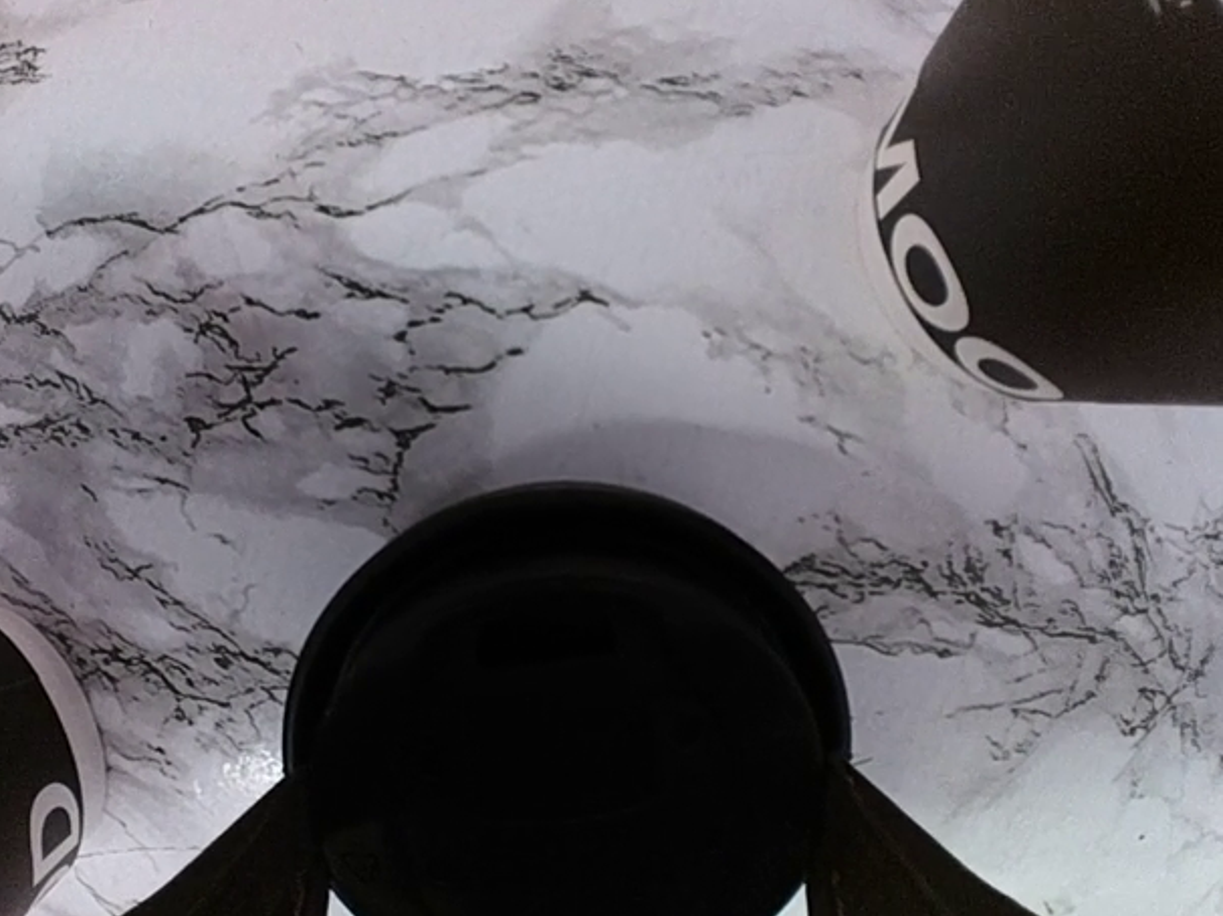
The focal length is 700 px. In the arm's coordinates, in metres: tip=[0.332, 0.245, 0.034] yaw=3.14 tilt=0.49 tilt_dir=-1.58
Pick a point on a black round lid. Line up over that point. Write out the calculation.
Black round lid: at (566, 717)
Spot straight below the gripper: (568, 811)
Gap right in the picture ≈ 0.000 m
Gap up in the picture ≈ 0.018 m
Picture right, in the arm's axes = (cos(yaw), sin(yaw)) = (cos(3.14), sin(3.14)) = (-1.000, 0.002)
Picture up, in the arm's axes = (-sin(yaw), cos(yaw)) = (-0.002, -1.000)
Move = gap right * picture right + gap up * picture up = 0.000 * (-1.000, 0.002) + 0.018 * (-0.002, -1.000) = (0.000, -0.018) m
Target = tip + move = (0.332, 0.245) + (0.000, -0.018) = (0.332, 0.227) m
Length of the move = sqrt(0.000^2 + (-0.018)^2) = 0.018 m
Lined up to begin with (within 0.02 m)? 0.018 < 0.02, so yes
